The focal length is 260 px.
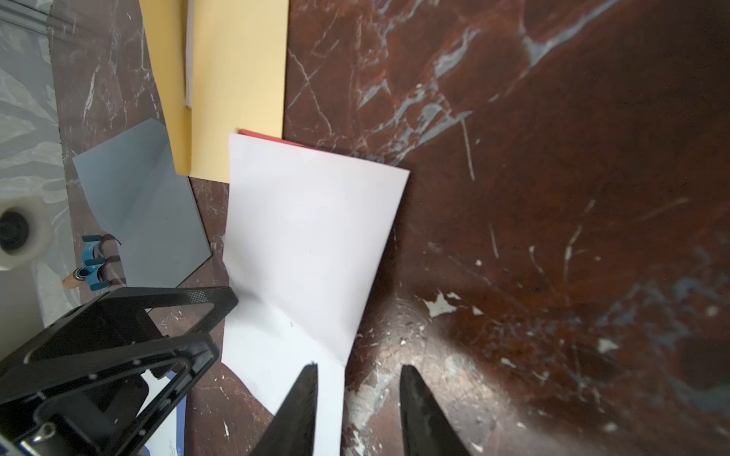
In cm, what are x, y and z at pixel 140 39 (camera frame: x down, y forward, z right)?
(-17.4, 24.9, -21.1)

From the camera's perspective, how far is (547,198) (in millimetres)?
85

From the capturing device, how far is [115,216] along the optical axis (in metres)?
0.312

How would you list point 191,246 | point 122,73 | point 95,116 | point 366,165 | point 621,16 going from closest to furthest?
1. point 621,16
2. point 366,165
3. point 191,246
4. point 122,73
5. point 95,116

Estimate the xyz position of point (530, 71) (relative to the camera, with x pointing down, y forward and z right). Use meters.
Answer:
(-0.049, 0.085, 0.058)

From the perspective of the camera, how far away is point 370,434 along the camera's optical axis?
5.26 inches

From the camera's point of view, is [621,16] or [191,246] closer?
[621,16]

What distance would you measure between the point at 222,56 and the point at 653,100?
8.53 inches

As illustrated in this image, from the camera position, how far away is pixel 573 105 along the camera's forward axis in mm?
80

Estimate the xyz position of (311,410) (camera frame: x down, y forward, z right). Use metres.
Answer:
(0.054, 0.082, -0.015)

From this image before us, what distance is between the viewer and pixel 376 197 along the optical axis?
119 mm

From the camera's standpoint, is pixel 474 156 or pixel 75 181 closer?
pixel 474 156

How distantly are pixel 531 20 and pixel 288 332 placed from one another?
178 mm

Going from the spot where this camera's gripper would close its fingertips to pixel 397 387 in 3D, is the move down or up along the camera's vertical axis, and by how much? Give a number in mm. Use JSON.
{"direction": "down", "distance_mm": 20}

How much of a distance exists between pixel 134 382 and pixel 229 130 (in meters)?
0.168

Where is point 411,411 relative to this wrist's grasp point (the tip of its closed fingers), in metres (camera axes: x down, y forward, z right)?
(-0.002, -0.021, 0.015)

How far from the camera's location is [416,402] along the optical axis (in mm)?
73

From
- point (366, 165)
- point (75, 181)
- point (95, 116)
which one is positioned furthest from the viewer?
point (75, 181)

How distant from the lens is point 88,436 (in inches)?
4.64

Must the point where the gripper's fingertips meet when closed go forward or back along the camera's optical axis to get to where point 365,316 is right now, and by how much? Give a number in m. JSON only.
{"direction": "forward", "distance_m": 0.034}

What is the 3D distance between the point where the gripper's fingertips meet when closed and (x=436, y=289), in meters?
0.045

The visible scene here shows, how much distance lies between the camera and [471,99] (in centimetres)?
9.5

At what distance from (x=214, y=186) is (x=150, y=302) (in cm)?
8.7

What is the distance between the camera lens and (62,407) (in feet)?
0.372

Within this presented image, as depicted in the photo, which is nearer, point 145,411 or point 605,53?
point 605,53

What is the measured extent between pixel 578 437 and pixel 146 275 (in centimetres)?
37.6

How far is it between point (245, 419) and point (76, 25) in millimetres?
541
